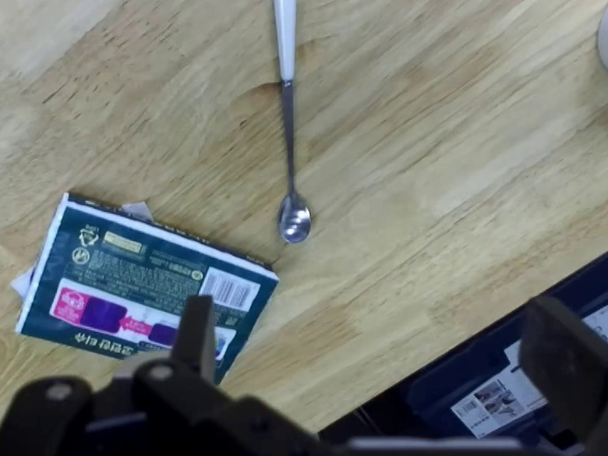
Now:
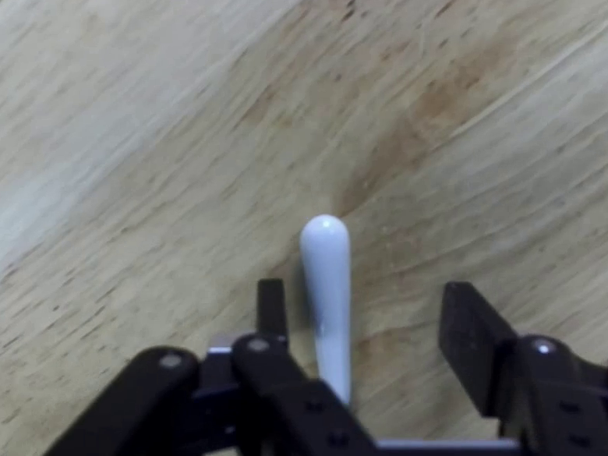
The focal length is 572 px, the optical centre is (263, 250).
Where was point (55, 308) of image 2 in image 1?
[147, 23]
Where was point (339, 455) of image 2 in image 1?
on the gripper
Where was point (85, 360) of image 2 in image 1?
[161, 55]
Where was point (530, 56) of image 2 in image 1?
out of view
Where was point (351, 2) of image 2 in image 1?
out of view
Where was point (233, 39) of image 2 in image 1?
out of view
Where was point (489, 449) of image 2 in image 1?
on the gripper
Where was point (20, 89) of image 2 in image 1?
out of view
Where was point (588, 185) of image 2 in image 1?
out of view
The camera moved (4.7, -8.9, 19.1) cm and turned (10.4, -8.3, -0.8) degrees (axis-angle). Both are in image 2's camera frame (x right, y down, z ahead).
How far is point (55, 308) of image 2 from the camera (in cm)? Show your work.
In image 1: (147, 23)
Lens distortion: small
Without the rotation = (147, 23) rotated by (-10.4, 8.3, 0.8) degrees = (238, 138)
Disparity in x = 238 − 55 = 183 px
Pixels from centre = 238 − 263 = -25 px
Depth = (focal length × move right − pixels from centre × move ahead) ÷ disparity = (572 × 4.7 − (-25) × 19.1) ÷ 183 = (2688.4 − (-477.5)) ÷ 183 = 3165.9 ÷ 183 = 17.3 cm
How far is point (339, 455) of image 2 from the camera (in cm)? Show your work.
In image 1: it moves with the camera, so can't triangulate
Depth by eye ≈ 8.4 cm
